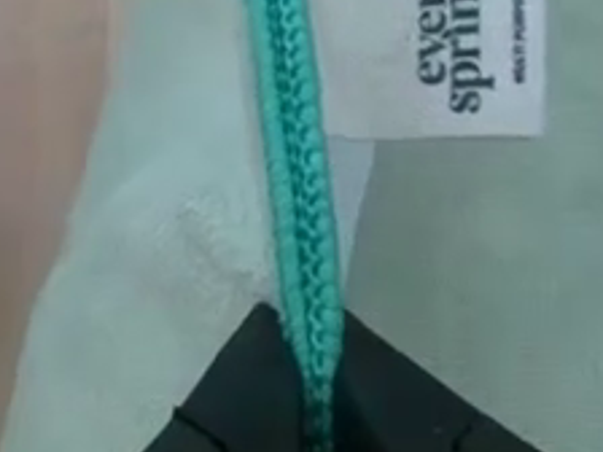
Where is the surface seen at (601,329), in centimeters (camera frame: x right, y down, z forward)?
(7.0, 2.4, 21.2)

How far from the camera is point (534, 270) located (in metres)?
0.220

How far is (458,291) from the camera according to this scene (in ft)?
0.722

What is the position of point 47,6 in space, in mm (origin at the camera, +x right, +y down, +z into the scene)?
(-83, -71, 275)

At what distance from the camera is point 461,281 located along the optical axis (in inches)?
8.70

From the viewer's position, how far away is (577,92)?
238mm

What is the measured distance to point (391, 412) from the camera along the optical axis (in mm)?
77

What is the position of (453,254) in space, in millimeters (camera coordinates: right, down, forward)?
(37, 7, 224)

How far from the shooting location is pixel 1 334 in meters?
0.230

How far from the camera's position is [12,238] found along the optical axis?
242 mm

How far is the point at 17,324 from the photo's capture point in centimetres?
23.1

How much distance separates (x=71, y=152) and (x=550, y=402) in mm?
146

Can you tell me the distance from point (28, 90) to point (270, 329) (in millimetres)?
193

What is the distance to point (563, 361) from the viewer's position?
21.0 cm
